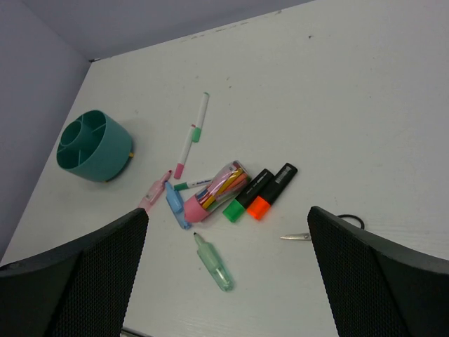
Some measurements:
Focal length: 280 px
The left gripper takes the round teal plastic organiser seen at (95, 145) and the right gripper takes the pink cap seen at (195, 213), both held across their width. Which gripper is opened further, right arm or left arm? left arm
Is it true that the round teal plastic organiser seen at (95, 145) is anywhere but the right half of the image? yes
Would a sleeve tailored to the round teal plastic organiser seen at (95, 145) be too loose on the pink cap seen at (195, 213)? yes
